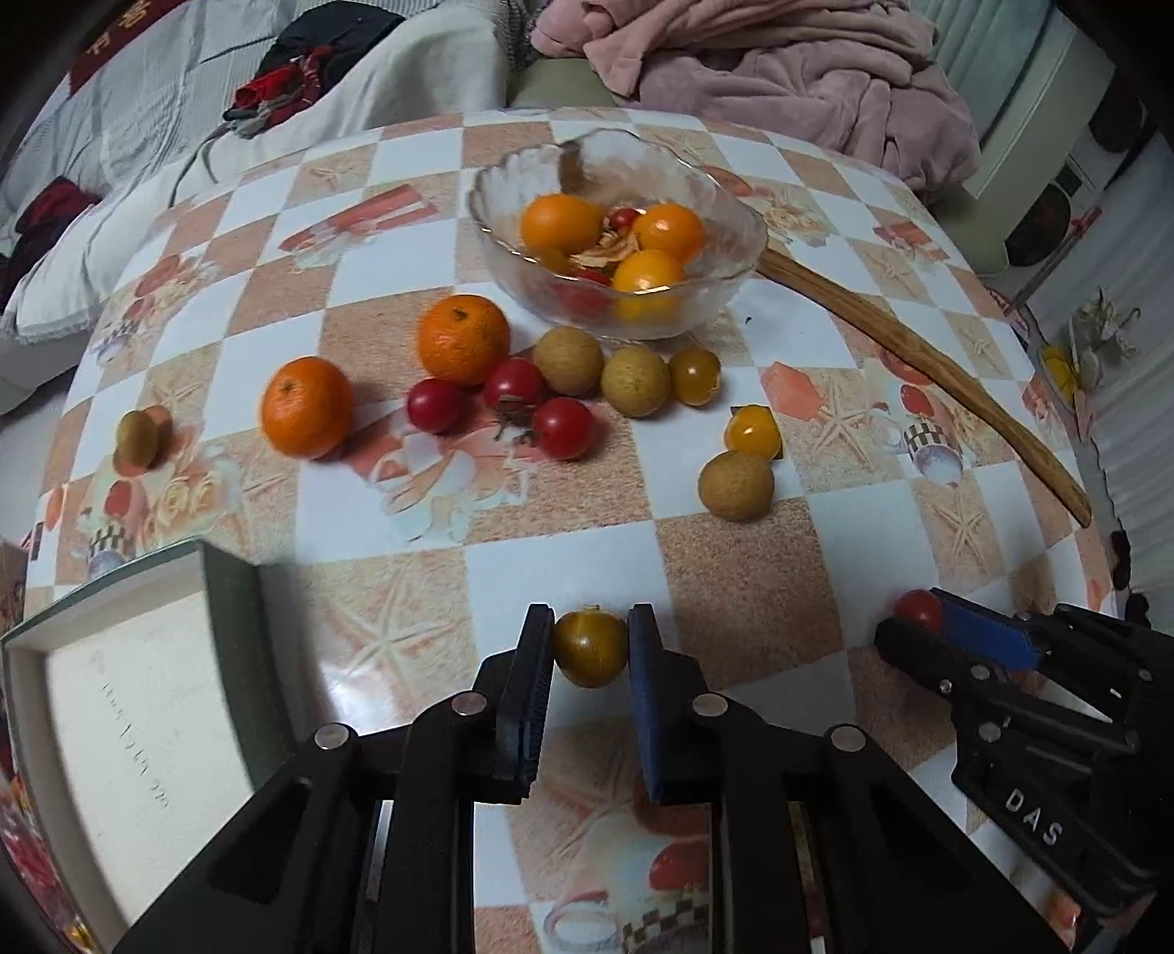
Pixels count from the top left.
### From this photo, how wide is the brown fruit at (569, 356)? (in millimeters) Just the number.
23

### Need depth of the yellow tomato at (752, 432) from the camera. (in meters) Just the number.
0.157

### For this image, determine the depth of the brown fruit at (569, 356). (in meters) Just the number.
0.156

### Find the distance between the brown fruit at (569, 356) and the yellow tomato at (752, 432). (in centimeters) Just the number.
7.2

